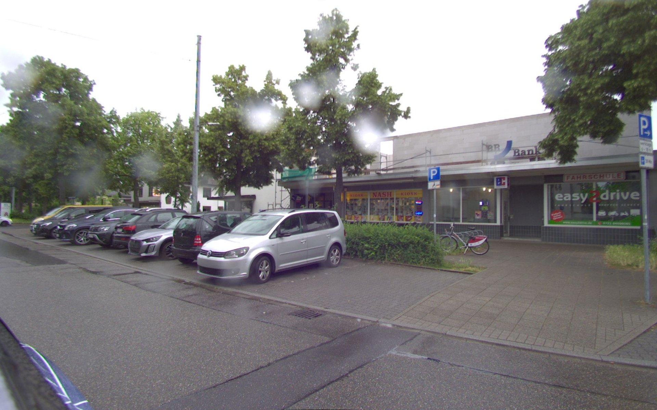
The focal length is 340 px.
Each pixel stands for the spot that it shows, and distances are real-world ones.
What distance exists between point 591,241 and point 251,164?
20.1 meters

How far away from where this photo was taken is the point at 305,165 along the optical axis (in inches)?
717

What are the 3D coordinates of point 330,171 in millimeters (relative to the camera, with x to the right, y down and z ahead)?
(344, -1534, 16559)

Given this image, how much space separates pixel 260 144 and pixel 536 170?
14932 millimetres

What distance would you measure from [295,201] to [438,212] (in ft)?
38.4

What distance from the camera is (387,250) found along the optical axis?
34.6 feet

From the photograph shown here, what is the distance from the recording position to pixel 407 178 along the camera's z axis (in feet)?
67.8

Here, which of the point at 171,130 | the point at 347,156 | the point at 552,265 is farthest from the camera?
the point at 171,130

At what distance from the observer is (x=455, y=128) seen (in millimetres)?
19671

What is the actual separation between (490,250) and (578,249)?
3.81 metres

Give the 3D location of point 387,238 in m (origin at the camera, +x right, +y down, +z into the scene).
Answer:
(1.95, 1.04, 10.46)

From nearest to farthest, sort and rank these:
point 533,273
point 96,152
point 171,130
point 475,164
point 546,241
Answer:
point 533,273, point 546,241, point 475,164, point 171,130, point 96,152

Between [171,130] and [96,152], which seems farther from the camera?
[96,152]

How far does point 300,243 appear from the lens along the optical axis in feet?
27.9

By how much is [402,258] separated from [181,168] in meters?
25.0

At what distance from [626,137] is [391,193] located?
1189 cm

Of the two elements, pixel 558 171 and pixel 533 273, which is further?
pixel 558 171

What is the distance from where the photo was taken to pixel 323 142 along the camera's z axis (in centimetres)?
1885

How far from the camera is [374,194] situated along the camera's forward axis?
2356 cm

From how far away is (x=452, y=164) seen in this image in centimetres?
1885

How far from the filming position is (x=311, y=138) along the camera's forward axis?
15.9 meters

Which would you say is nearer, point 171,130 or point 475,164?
point 475,164

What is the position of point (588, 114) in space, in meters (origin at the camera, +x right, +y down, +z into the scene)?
(7.67, -2.52, 9.87)
